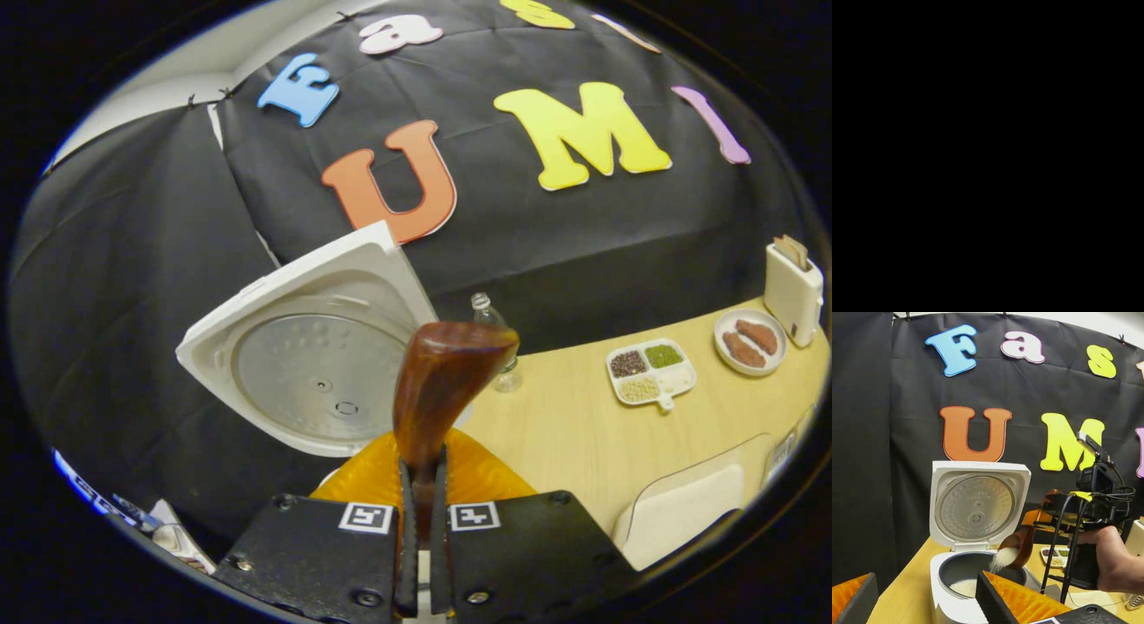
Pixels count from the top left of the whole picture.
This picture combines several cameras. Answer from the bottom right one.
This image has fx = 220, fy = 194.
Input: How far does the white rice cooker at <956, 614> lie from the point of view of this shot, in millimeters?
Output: 226 mm
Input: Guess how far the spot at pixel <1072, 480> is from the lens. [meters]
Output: 0.902 m
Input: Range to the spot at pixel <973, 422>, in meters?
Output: 0.880 m
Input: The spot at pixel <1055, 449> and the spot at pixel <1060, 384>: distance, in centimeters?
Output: 34.5 cm
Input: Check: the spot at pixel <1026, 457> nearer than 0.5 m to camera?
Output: nope
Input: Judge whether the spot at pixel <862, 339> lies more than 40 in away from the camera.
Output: nope
